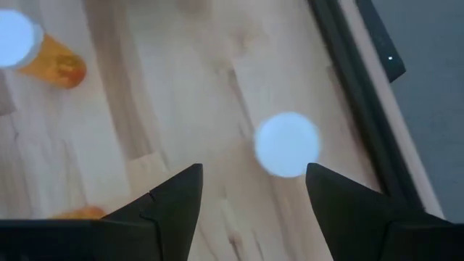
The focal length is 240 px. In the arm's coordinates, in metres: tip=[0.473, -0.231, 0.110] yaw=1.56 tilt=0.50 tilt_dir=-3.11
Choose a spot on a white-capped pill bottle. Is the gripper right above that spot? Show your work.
White-capped pill bottle: at (287, 143)
Where the gripper would land: (247, 169)
Offset right in the image ≈ 0.026 m
Offset up in the image ≈ 0.018 m
Image right, in the arm's axes = (cos(yaw), sin(yaw)) = (cos(1.56), sin(1.56)) = (0.011, 1.000)
Image up, in the arm's axes = (-sin(yaw), cos(yaw)) = (-1.000, 0.011)
Move = offset right * image right + offset up * image up = 0.026 * (0.011, 1.000) + 0.018 * (-1.000, 0.011) = (-0.018, 0.026) m
Target = tip + move = (0.473, -0.231) + (-0.018, 0.026) = (0.455, -0.205) m
Distance to move = sqrt((-0.018)^2 + 0.026^2) = 0.032 m
Lined up (within 0.02 m)? 0.032 >= 0.02, so no
